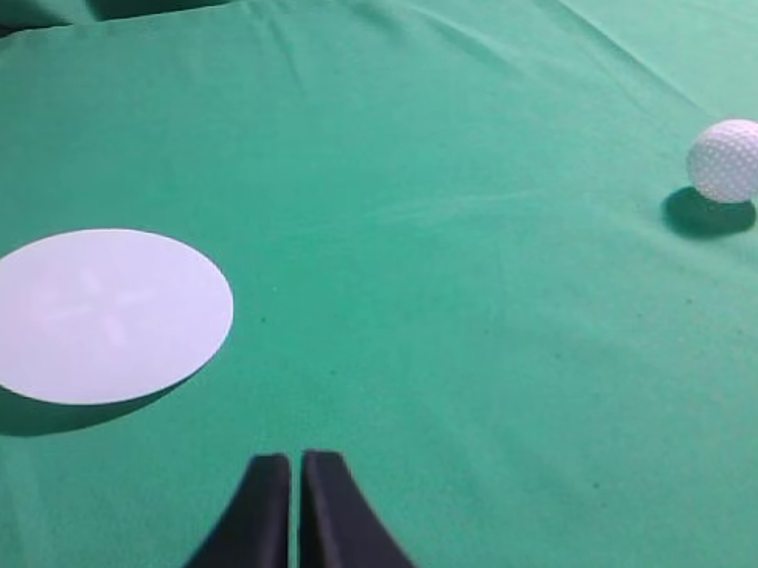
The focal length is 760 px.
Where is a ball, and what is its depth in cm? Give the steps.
Location: (735, 159)
Opposite edges: (734, 120), (734, 202)
Apparent span = 202 - 120 = 82 px
True span ≈ 3.9 cm
Distance from the camera = focal length · true span / apparent span = 760 · 3.9 / 82 = 36.1 cm
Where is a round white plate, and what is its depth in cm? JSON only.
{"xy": [106, 314], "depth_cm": 34.1}
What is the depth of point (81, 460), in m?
0.29
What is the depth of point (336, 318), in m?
0.34
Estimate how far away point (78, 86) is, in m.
0.55
